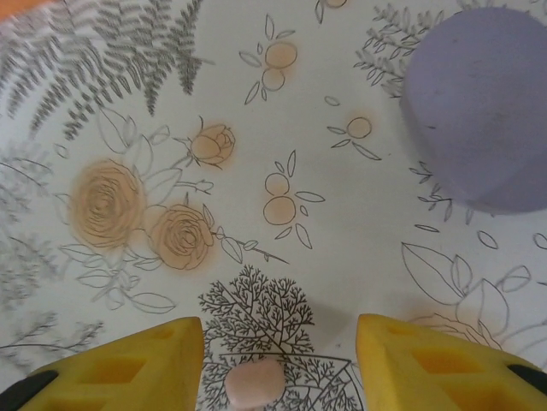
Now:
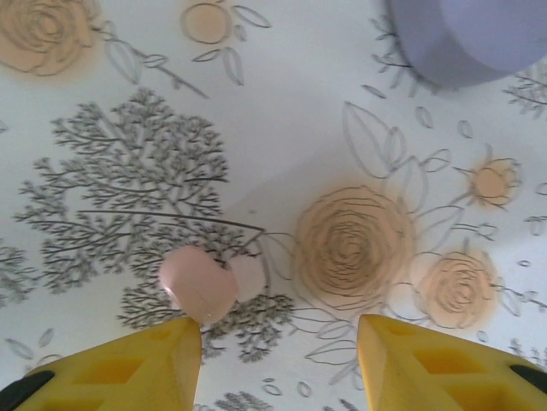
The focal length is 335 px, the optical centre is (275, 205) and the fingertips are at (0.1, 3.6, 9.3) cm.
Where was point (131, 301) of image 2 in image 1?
out of view
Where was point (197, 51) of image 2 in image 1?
[276, 232]
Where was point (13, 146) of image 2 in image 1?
[180, 316]
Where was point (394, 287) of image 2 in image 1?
out of view
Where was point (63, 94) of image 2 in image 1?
[202, 278]
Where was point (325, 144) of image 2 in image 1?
[389, 282]
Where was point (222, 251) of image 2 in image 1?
[319, 380]
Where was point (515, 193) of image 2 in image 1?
out of view
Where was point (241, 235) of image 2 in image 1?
[332, 366]
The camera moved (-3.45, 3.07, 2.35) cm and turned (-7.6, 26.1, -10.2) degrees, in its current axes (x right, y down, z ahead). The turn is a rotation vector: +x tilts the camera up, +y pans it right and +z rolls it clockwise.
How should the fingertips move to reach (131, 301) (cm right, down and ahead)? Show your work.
In image 1: out of view, so can't triangulate
Depth ≈ 9.2 cm
Right of the camera = (x - centre x) · depth / focal length = (131 - 275) · 9.2 / 335 = -4.0 cm
Down from the camera = (y - centre y) · depth / focal length = (301 - 205) · 9.2 / 335 = 2.6 cm
Offset = (right, down, depth) - fingertips = (-4.0, 2.6, 9.2) - (0.1, 3.6, 9.3) = (-4.1, -1.0, -0.1) cm
Is that point where the fingertips would close? maybe
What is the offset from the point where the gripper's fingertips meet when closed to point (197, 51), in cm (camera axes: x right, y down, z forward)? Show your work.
In image 1: (276, 232)
Lens distortion: small
Corrected for the turn = (276, 232) rotated by (7.6, -26.1, 10.2) degrees = (112, 172)
Shift in y = 172 - 51 = 121 px
Pixels from centre = 172 - 205 = -33 px
Depth = (focal length · move down - pixels from centre · move ahead) / shift = (335 · 3.07 - (-33) · 2.35) / 121 = (1028.45 - (-77.55)) / 121 = 1106 / 121 = 9.1 cm
Right of the camera = (x - centre x) · depth / focal length = (197 - 275) · 9.1 / 335 = -2.1 cm
Down from the camera = (y - centre y) · depth / focal length = (51 - 205) · 9.1 / 335 = -4.2 cm
Offset = (right, down, depth) - fingertips = (-2.1, -4.2, 9.1) - (0.1, 3.6, 9.3) = (-2.2, -7.8, -0.2) cm
Is that point where the fingertips would close? no
